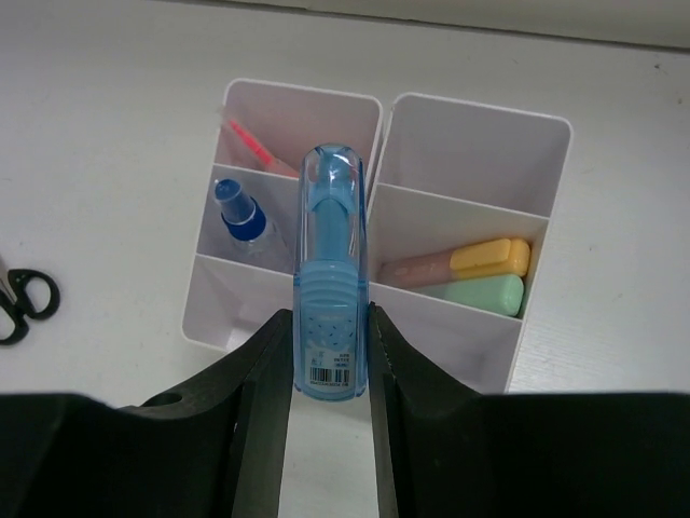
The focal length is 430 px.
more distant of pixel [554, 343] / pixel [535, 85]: pixel [535, 85]
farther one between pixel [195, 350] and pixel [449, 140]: pixel [195, 350]
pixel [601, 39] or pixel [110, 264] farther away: pixel [601, 39]
